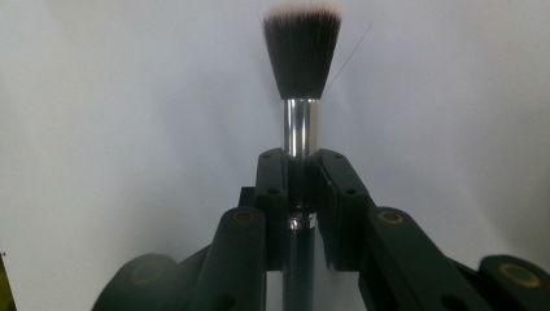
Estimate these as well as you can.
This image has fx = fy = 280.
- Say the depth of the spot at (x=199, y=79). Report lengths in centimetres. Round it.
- Roughly 14 centimetres
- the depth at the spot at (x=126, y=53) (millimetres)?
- Roughly 153 millimetres
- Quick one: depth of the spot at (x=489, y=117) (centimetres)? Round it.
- Roughly 12 centimetres
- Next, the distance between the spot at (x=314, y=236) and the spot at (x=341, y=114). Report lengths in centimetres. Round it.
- Roughly 6 centimetres
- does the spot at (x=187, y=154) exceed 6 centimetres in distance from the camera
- Yes
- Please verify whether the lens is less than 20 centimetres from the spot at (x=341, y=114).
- Yes
